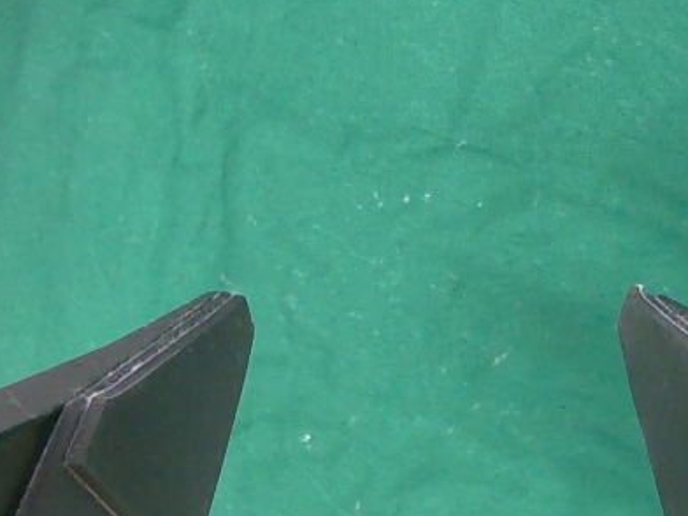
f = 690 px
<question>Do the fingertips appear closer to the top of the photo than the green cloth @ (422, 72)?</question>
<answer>No</answer>
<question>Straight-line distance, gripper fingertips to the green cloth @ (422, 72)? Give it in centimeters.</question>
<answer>Approximately 13.6 cm</answer>
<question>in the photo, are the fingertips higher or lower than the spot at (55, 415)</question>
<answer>Higher</answer>
